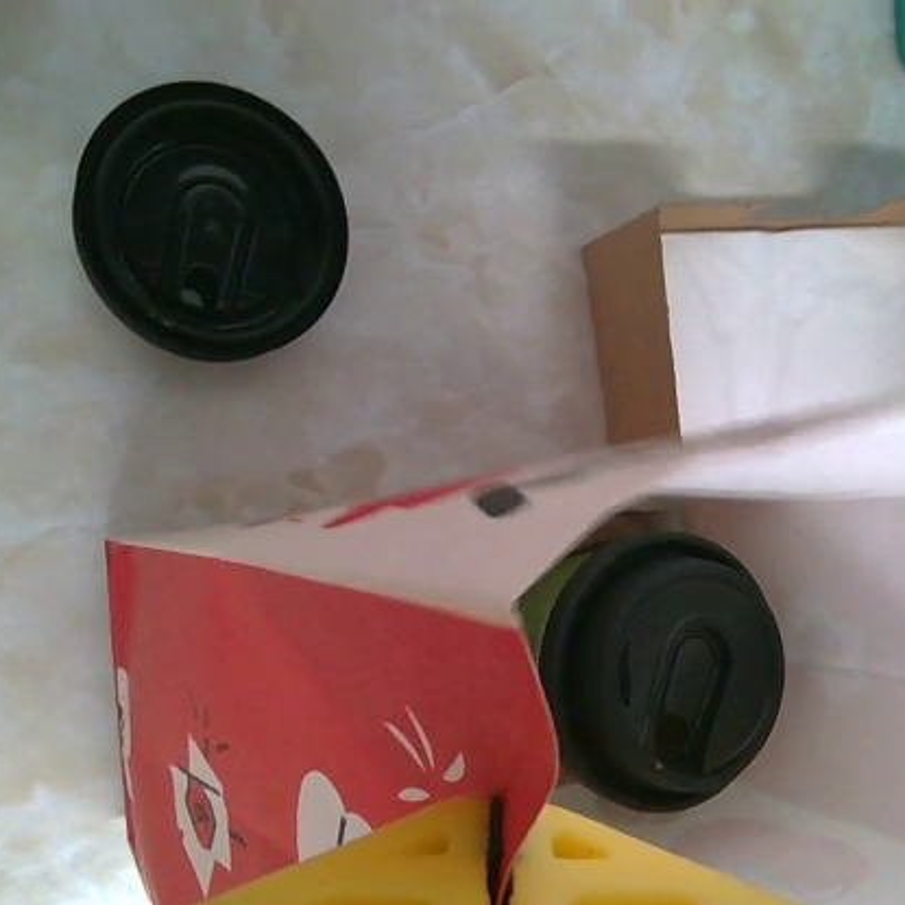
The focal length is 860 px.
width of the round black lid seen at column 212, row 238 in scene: 8.9 centimeters.
